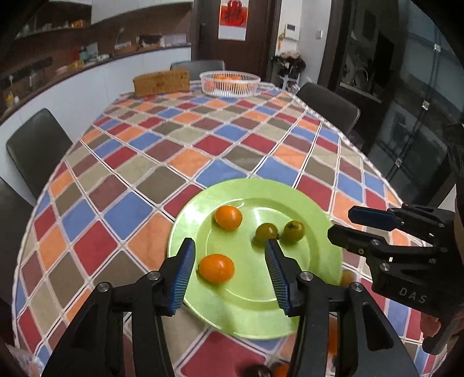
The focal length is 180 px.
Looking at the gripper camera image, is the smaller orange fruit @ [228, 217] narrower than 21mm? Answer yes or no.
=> no
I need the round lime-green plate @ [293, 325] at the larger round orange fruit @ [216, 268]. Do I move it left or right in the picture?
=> left
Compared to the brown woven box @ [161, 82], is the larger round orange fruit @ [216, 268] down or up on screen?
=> down
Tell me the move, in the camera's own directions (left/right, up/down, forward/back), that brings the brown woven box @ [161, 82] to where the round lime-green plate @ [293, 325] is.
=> right: 359mm / down: 626mm / back: 476mm
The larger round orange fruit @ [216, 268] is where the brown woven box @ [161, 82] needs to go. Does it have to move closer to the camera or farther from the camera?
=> closer
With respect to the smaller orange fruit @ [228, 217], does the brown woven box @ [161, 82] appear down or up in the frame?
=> up
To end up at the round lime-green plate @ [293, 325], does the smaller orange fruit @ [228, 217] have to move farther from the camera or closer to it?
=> closer
